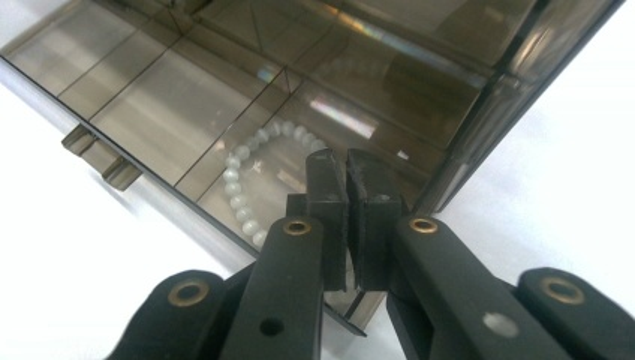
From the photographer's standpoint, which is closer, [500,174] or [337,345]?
[337,345]

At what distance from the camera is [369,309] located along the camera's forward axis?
11.2 cm

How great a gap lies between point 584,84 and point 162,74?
201 millimetres

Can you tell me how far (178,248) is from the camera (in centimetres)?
12.5

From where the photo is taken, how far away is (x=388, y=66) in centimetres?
8.3

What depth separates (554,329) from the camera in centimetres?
5.2

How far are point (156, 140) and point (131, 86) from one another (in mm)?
37

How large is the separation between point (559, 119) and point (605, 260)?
0.201ft

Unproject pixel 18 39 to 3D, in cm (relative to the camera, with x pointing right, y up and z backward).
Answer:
(-16.1, 7.5, -17.5)

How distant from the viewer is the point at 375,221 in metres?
0.08

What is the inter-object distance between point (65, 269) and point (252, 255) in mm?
74

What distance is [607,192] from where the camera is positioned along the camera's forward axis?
0.13 meters

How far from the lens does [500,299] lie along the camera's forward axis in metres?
0.05

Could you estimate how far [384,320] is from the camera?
4.39 inches

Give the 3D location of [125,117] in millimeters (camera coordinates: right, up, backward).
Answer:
(-90, 29, -152)

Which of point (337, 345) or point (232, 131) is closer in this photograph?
point (337, 345)

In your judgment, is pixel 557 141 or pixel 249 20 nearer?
pixel 249 20

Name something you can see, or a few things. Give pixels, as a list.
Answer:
- bracelet (244, 186)
